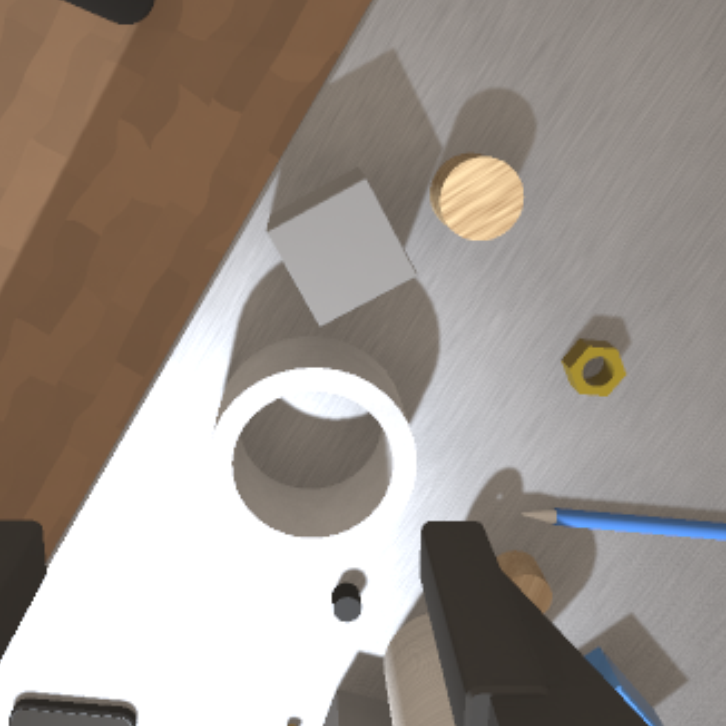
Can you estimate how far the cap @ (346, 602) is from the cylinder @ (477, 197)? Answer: roughly 23.2 cm
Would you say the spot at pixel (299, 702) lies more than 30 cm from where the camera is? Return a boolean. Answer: true
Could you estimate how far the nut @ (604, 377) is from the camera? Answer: roughly 40.6 cm
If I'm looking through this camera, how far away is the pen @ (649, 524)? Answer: roughly 43.6 cm
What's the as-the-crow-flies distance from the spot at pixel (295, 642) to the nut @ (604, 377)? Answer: roughly 23.0 cm
